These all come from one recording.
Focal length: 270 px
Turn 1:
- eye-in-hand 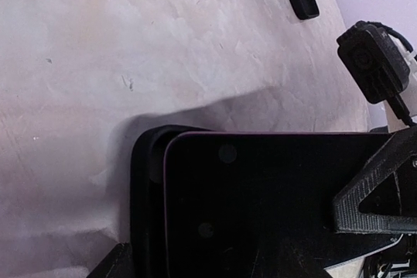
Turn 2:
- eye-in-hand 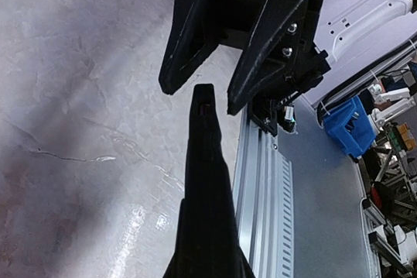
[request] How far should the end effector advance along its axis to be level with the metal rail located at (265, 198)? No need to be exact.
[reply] 8 inches
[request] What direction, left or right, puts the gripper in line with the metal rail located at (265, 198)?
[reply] right
